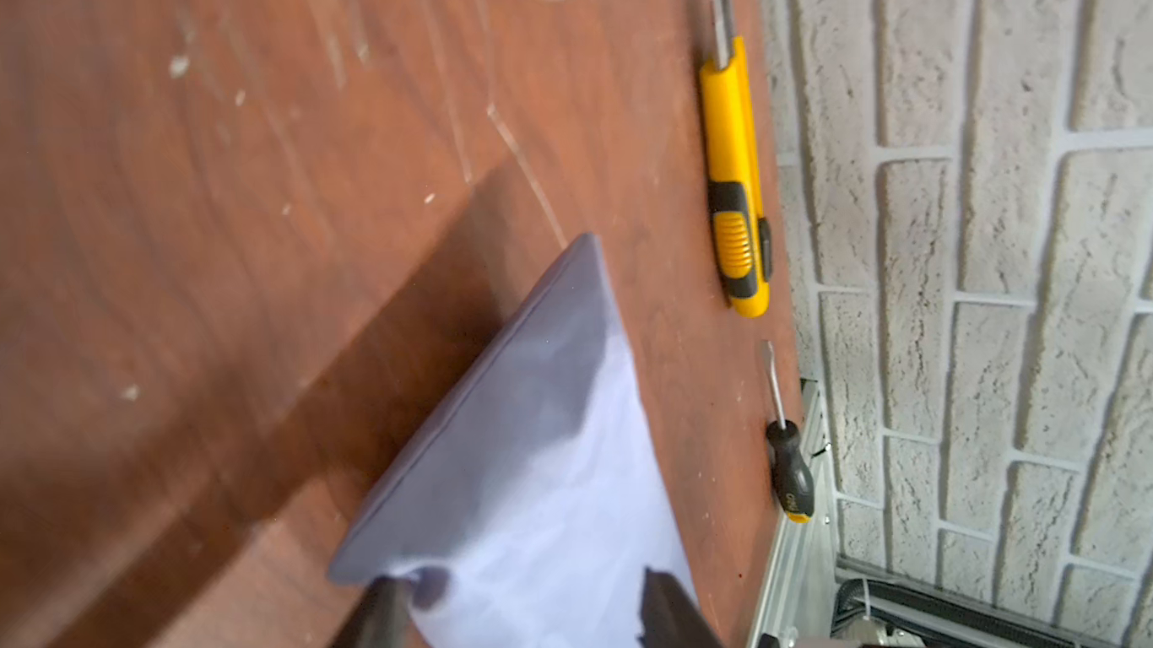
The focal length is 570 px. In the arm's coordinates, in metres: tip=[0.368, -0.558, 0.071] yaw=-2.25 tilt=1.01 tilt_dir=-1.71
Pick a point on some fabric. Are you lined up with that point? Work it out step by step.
Fabric: pixel (519, 513)
Going straight down, the gripper lands at: (483, 573)
Error right in the picture ~ 0.007 m
Error up in the picture ~ 0.008 m
Picture right, in the arm's axes = (cos(yaw), sin(yaw)) = (cos(-2.25), sin(-2.25)) = (-0.628, -0.778)
Picture up, in the arm's axes = (-sin(yaw), cos(yaw)) = (0.778, -0.628)
Move = error right * picture right + error up * picture up = 0.007 * (-0.628, -0.778) + 0.008 * (0.778, -0.628) = (0.002, -0.010) m
Target = tip + move = (0.368, -0.558) + (0.002, -0.010) = (0.370, -0.568) m
Length of the move = sqrt(0.002**2 + (-0.010)**2) = 0.010 m
Lined up (within 0.02 m)? 0.010 < 0.02, so yes
